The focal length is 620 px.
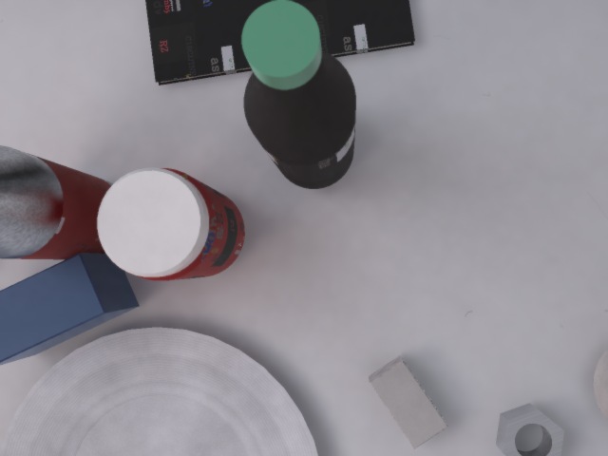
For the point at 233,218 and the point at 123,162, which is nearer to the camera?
the point at 233,218

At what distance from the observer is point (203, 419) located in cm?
45.8

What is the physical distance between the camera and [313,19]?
0.24 m

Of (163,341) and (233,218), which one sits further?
(163,341)

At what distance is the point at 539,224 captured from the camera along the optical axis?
0.45 meters

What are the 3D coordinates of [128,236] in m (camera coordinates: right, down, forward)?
(-0.097, 0.004, 0.345)

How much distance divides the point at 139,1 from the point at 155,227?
22.9 centimetres

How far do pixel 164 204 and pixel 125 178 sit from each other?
2.7 cm

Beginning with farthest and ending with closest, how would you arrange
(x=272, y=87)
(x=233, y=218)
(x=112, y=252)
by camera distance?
(x=233, y=218) → (x=112, y=252) → (x=272, y=87)

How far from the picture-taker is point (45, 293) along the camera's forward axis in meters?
0.41

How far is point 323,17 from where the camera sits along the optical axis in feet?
1.52

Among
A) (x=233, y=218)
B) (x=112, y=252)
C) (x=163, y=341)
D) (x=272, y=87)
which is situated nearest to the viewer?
(x=272, y=87)

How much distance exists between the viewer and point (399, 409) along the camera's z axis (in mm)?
427

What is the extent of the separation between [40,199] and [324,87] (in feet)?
0.55

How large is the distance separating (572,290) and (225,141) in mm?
277

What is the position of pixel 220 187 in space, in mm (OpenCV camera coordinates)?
(-63, -31, 471)

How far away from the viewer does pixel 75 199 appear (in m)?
0.38

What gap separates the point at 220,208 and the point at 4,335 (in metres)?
0.17

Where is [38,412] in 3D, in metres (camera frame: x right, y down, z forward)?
(-0.195, 0.135, 0.456)

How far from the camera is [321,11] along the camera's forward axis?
464 mm

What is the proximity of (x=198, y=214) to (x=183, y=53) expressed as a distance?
180 millimetres

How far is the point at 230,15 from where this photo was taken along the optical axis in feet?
1.54

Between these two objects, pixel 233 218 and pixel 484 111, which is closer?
pixel 233 218
